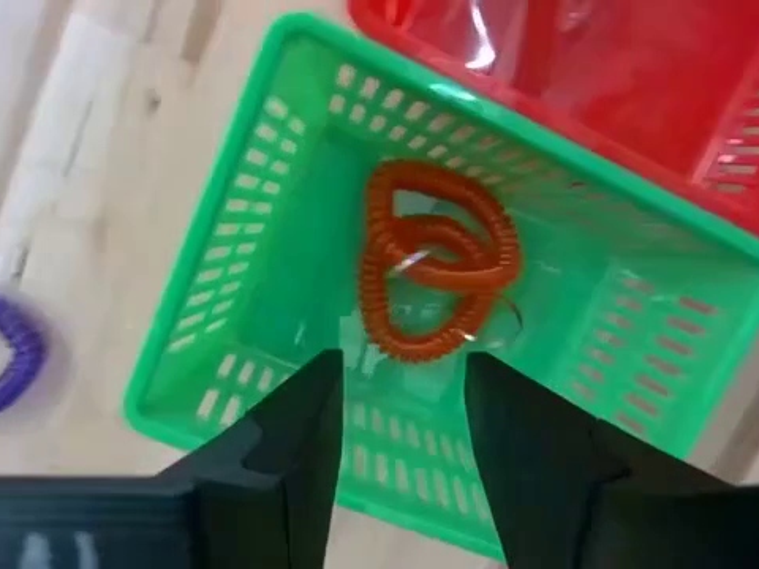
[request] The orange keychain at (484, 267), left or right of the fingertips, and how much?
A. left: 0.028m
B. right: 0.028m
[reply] B
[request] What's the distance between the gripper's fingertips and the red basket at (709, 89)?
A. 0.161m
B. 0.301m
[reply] A
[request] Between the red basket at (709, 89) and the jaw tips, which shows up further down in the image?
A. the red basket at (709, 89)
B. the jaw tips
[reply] B
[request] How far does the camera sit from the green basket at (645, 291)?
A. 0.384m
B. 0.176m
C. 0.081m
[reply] B
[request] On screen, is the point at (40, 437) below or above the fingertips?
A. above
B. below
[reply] B
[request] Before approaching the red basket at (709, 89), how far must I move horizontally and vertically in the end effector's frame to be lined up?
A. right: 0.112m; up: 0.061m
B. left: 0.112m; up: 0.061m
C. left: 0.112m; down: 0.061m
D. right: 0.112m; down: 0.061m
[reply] A
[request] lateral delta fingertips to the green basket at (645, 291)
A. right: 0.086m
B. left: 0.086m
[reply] A
